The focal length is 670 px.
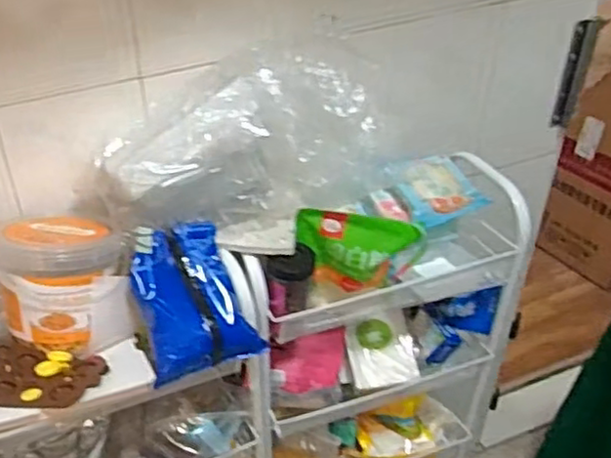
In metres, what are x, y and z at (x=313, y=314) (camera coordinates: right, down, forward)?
(0.008, 0.121, 0.916)

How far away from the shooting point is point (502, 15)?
1173 millimetres

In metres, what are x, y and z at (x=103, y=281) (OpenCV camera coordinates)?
(-0.256, 0.067, 0.811)

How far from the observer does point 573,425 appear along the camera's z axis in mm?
1553

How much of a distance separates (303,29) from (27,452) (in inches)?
27.84

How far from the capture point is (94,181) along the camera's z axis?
0.87 m

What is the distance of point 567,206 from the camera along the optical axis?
241.5 centimetres

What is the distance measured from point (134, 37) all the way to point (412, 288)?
1.700 ft

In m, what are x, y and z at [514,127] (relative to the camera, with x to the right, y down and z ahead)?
(0.365, -0.171, 1.297)

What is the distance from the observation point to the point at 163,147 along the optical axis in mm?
815

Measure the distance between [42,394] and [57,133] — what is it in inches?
14.01

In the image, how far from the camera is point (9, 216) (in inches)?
34.94

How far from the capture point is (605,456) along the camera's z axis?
4.941 ft

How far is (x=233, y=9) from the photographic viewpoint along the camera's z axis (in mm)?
943

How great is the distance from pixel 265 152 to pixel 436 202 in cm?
29.6

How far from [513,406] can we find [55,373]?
142.0 centimetres

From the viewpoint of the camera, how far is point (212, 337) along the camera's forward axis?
2.550ft

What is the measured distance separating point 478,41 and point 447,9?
0.242 ft
